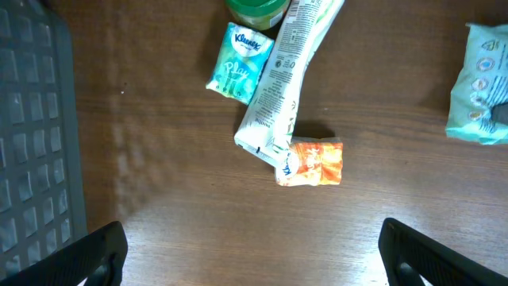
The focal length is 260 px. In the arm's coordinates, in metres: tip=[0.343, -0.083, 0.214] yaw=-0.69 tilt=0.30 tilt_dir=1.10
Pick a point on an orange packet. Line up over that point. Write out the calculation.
Orange packet: pixel (311, 168)
Spot straight below the gripper: (266, 147)
Gap right in the picture: about 0.052 m
Gap up in the picture: about -0.025 m
Picture right, in the arm's axes = (cos(yaw), sin(yaw)) = (cos(-0.69), sin(-0.69)) = (0.771, -0.637)
Picture up, in the arm's axes = (-sin(yaw), cos(yaw)) = (0.637, 0.771)
Move = gap right * picture right + gap up * picture up = 0.052 * (0.771, -0.637) + (-0.025) * (0.637, 0.771) = (0.024, -0.052) m
New position = tip + move = (0.343, -0.083) + (0.024, -0.052) = (0.367, -0.135) m
Length of the move = sqrt(0.024^2 + (-0.052)^2) = 0.057 m
Lined up already (within 0.02 m)? 0.057 >= 0.02, so no
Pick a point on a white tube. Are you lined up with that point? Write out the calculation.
White tube: pixel (263, 134)
Spot straight below the gripper: (266, 147)
Gap right in the picture: about -0.002 m
Gap up in the picture: about 0.014 m
Picture right, in the arm's axes = (cos(yaw), sin(yaw)) = (cos(-0.69), sin(-0.69)) = (0.771, -0.637)
Picture up, in the arm's axes = (-sin(yaw), cos(yaw)) = (0.637, 0.771)
Move = gap right * picture right + gap up * picture up = -0.002 * (0.771, -0.637) + 0.014 * (0.637, 0.771) = (0.007, 0.012) m
New position = tip + move = (0.343, -0.083) + (0.007, 0.012) = (0.350, -0.071) m
Length of the move = sqrt(0.007^2 + 0.012^2) = 0.014 m
Lined up (within 0.02 m)? 0.014 < 0.02, so yes
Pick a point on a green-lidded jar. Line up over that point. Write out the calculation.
Green-lidded jar: pixel (259, 13)
Spot straight below the gripper: (266, 147)
Gap right in the picture: about -0.006 m
Gap up in the picture: about 0.125 m
Picture right, in the arm's axes = (cos(yaw), sin(yaw)) = (cos(-0.69), sin(-0.69)) = (0.771, -0.637)
Picture up, in the arm's axes = (-sin(yaw), cos(yaw)) = (0.637, 0.771)
Move = gap right * picture right + gap up * picture up = -0.006 * (0.771, -0.637) + 0.125 * (0.637, 0.771) = (0.075, 0.100) m
New position = tip + move = (0.343, -0.083) + (0.075, 0.100) = (0.418, 0.017) m
Length of the move = sqrt(0.075^2 + 0.100^2) = 0.125 m
Lined up already (within 0.02 m)? 0.125 >= 0.02, so no
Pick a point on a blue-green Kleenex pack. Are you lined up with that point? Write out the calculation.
Blue-green Kleenex pack: pixel (475, 124)
Spot straight below the gripper: (266, 147)
Gap right in the picture: about 0.206 m
Gap up in the picture: about 0.029 m
Picture right, in the arm's axes = (cos(yaw), sin(yaw)) = (cos(-0.69), sin(-0.69)) = (0.771, -0.637)
Picture up, in the arm's axes = (-sin(yaw), cos(yaw)) = (0.637, 0.771)
Move = gap right * picture right + gap up * picture up = 0.206 * (0.771, -0.637) + 0.029 * (0.637, 0.771) = (0.177, -0.109) m
New position = tip + move = (0.343, -0.083) + (0.177, -0.109) = (0.520, -0.192) m
Length of the move = sqrt(0.177^2 + (-0.109)^2) = 0.208 m
Lined up (within 0.02 m)? 0.208 >= 0.02, so no
